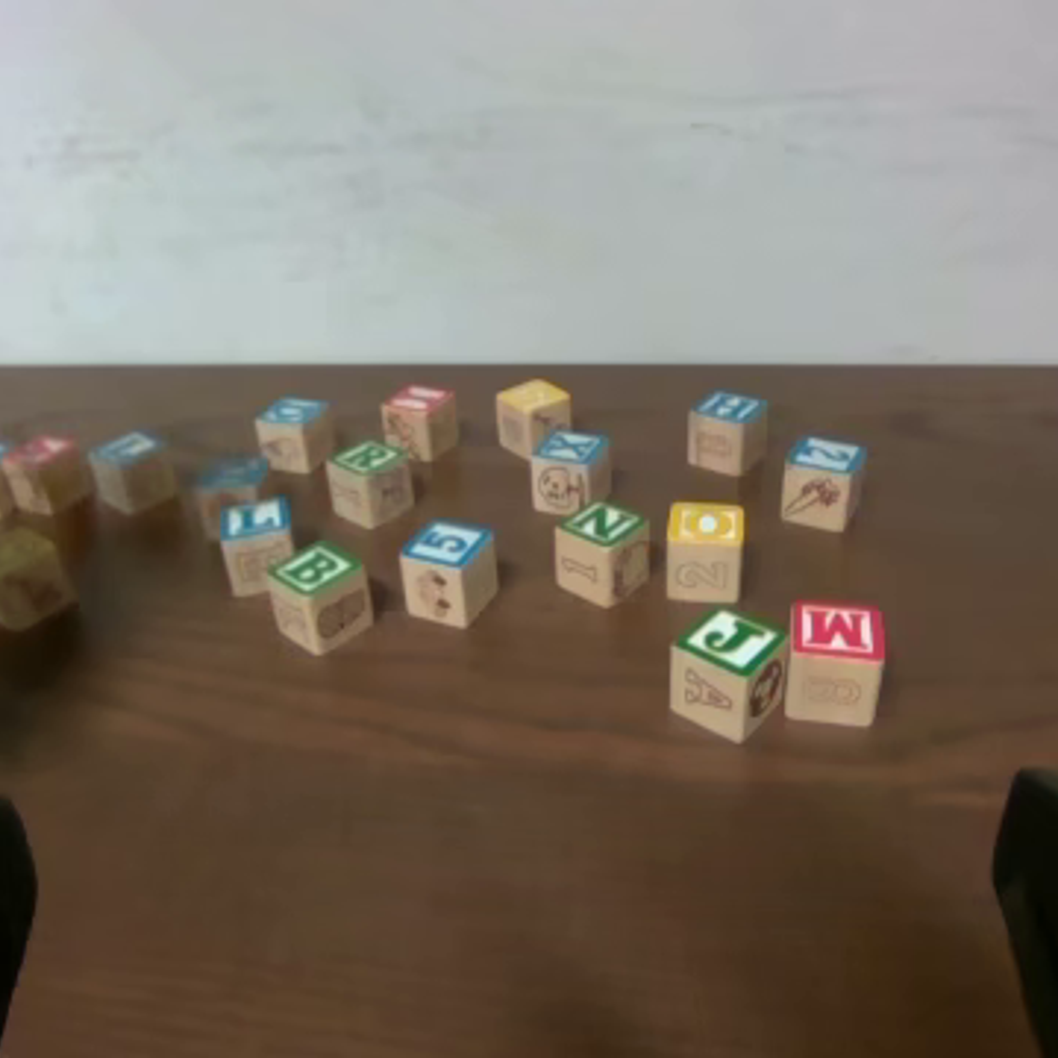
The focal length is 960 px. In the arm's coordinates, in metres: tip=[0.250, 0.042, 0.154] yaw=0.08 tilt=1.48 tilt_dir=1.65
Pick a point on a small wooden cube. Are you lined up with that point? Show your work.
Small wooden cube: at (727, 656)
Where the gripper would land if lowered vertically: below the picture
Gap right in the picture ≈ 0.068 m
Gap up in the picture ≈ 0.193 m
Picture right, in the arm's axes = (cos(yaw), sin(yaw)) = (cos(0.08), sin(0.08)) = (0.997, 0.080)
Picture up, in the arm's axes = (-sin(yaw), cos(yaw)) = (-0.080, 0.997)
Move = gap right × picture right + gap up × picture up = 0.068 × (0.997, 0.080) + 0.193 × (-0.080, 0.997) = (0.052, 0.198) m
New position = tip + move = (0.250, 0.042) + (0.052, 0.198) = (0.302, 0.240) m
Distance to move = √(0.052² + 0.198²) = 0.205 m
Lined up (within 0.02 m)? 0.205 ≥ 0.02, so no
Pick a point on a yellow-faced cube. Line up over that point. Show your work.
Yellow-faced cube: at (709, 524)
Where the gripper would land if lowered vertically: below the picture
Gap right in the picture ≈ 0.077 m
Gap up in the picture ≈ 0.276 m
Picture right, in the arm's axes = (cos(yaw), sin(yaw)) = (cos(0.08), sin(0.08)) = (0.997, 0.080)
Picture up, in the arm's axes = (-sin(yaw), cos(yaw)) = (-0.080, 0.997)
Move = gap right × picture right + gap up × picture up = 0.077 × (0.997, 0.080) + 0.276 × (-0.080, 0.997) = (0.055, 0.281) m
New position = tip + move = (0.250, 0.042) + (0.055, 0.281) = (0.305, 0.323) m
Distance to move = √(0.055² + 0.281²) = 0.286 m
Lined up already (within 0.02 m)? 0.286 ≥ 0.02, so no
